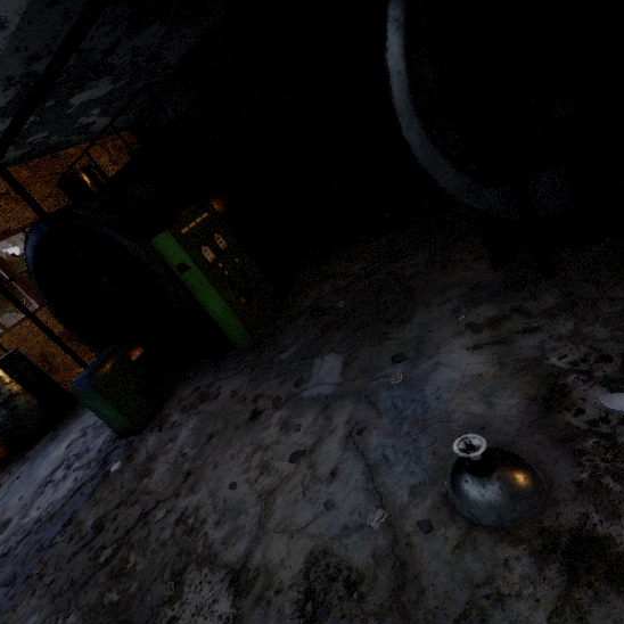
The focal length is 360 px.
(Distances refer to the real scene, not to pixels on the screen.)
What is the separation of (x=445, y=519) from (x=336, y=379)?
2110 millimetres

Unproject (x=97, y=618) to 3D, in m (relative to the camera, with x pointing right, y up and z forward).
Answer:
(-2.06, -2.94, 3.37)

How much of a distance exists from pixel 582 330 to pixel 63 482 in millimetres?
8004

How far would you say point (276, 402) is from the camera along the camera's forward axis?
15.2 feet

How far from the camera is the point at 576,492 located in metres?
2.20

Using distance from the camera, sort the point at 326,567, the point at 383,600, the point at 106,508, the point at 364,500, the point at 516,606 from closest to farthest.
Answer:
the point at 516,606 < the point at 383,600 < the point at 326,567 < the point at 364,500 < the point at 106,508

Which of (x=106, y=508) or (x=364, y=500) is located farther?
(x=106, y=508)

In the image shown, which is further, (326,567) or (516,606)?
(326,567)

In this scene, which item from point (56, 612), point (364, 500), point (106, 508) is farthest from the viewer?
point (106, 508)

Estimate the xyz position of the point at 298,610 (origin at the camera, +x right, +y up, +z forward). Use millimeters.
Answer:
(-94, -2062, 2476)

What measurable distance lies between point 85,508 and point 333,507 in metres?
4.29

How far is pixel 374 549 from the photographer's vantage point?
2547 millimetres

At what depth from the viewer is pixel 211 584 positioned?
119 inches

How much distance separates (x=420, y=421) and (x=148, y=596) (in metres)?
2.96

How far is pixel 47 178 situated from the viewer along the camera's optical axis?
1333 centimetres

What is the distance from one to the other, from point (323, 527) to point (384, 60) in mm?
4226

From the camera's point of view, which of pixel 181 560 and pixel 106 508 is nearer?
pixel 181 560

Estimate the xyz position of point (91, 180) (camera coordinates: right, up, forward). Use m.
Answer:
(-4.27, 2.54, 6.95)

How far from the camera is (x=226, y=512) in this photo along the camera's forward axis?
359 centimetres

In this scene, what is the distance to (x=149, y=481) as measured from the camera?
4826 mm

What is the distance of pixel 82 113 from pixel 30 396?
9.50 m

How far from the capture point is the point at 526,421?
2.71 metres

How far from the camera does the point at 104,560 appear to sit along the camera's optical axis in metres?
4.00
